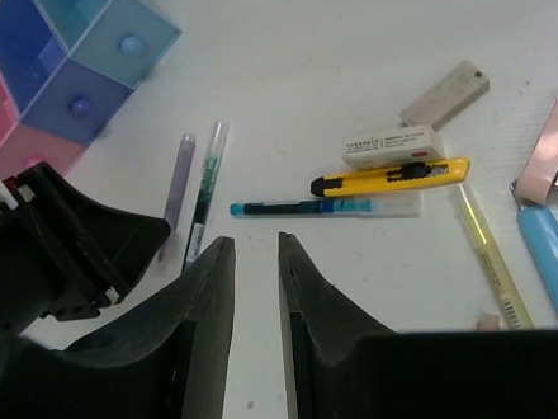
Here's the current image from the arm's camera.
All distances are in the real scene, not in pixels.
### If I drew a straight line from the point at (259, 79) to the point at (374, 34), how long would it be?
0.098 meters

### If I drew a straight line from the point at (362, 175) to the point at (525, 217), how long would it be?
0.100 meters

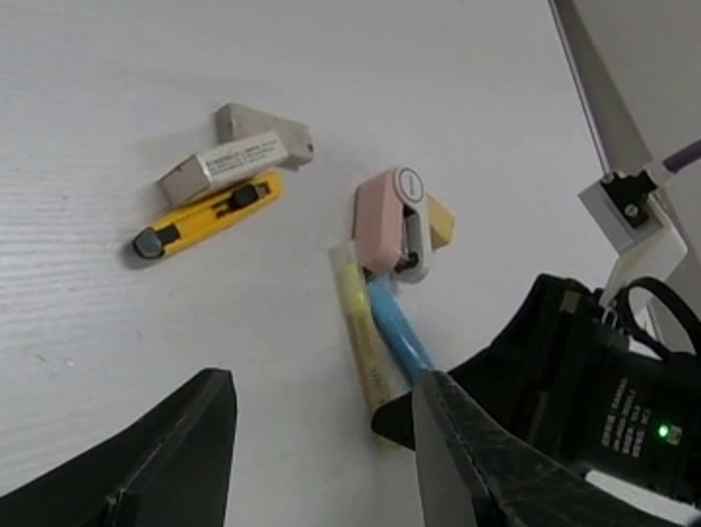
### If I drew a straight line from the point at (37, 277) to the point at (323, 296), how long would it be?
0.152 meters

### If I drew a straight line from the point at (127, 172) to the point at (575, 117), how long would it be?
0.496 meters

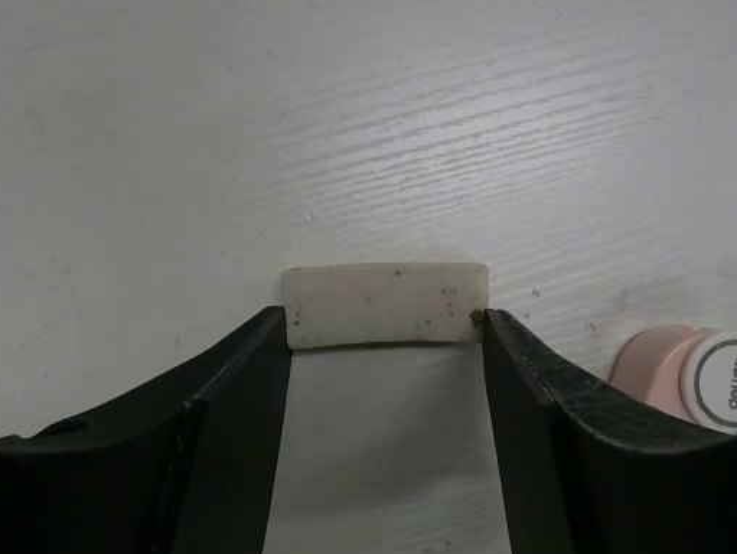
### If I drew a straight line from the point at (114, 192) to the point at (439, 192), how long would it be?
0.089 meters

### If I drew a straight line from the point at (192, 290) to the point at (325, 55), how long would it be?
0.075 meters

